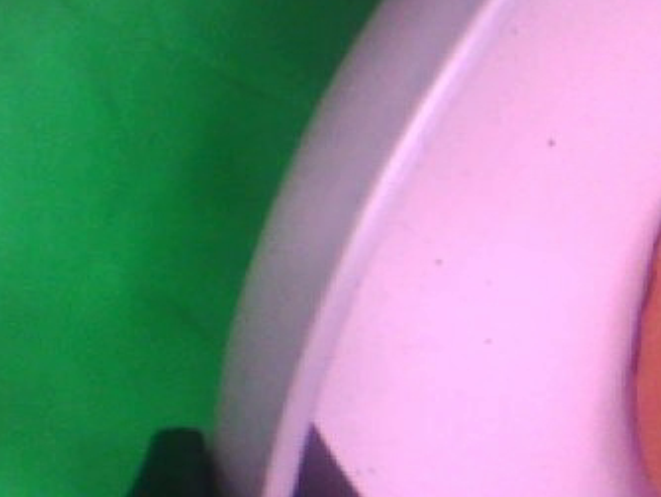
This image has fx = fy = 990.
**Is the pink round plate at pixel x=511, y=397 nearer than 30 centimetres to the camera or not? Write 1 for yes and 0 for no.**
1

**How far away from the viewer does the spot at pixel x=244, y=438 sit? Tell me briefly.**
It's roughly 9.8 centimetres from the lens.

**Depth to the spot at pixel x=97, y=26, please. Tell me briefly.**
It's roughly 19.7 centimetres from the lens.

